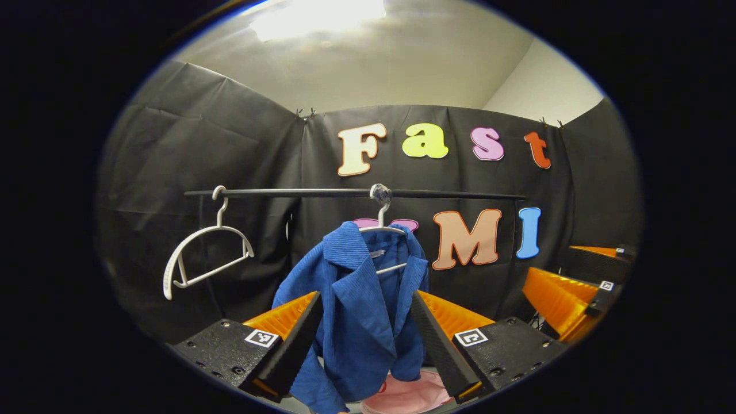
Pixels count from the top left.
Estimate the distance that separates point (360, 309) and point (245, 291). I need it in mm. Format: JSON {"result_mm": 644}
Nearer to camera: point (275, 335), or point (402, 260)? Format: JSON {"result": "point (275, 335)"}
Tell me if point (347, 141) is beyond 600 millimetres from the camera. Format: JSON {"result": true}
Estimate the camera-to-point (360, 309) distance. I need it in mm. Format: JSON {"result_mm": 202}
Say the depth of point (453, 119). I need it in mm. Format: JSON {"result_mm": 766}
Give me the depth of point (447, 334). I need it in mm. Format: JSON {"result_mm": 73}
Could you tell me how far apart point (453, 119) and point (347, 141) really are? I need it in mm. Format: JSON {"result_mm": 589}
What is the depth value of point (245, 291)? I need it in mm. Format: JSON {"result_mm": 558}
